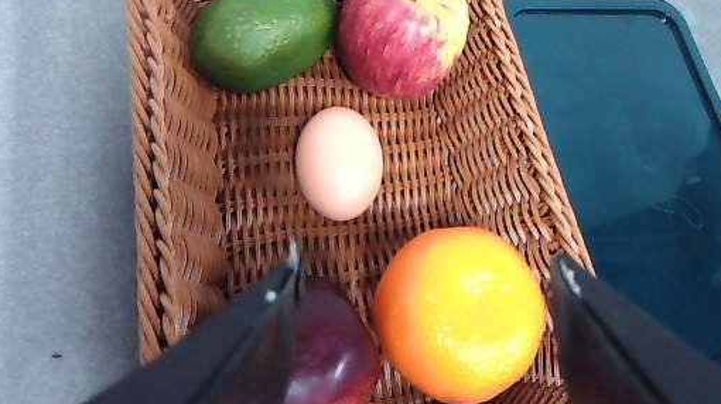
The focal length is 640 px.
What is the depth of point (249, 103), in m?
0.355
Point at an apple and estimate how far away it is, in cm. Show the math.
Position in the image: (403, 26)
Edges: (342, 0), (457, 57)
Apparent span = √((457 − 342)² + (57 − 0)²) = 128 px
True span ≈ 6.9 cm
Depth = focal length × true span / apparent span = 640 × 6.9 / 128 = 34.5 cm
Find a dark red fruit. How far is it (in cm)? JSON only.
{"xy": [334, 360], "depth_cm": 25.0}
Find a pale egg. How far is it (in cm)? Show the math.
Position in the image: (340, 161)
Edges: (340, 108), (340, 221)
Apparent span = 221 − 108 = 113 px
True span ≈ 5.8 cm
Depth = focal length × true span / apparent span = 640 × 5.8 / 113 = 32.8 cm
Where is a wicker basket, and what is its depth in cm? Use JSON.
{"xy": [159, 137], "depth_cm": 27.4}
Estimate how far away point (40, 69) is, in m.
0.340
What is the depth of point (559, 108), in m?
0.433
